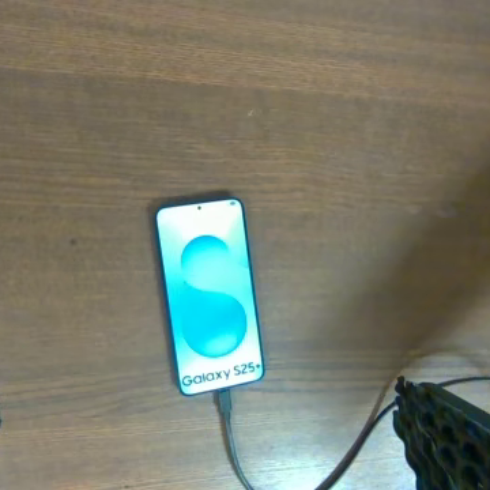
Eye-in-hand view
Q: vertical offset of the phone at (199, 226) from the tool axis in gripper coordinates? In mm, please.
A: down by 73 millimeters
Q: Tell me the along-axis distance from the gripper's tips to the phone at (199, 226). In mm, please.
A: approx. 262 millimeters
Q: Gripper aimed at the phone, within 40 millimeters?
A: no
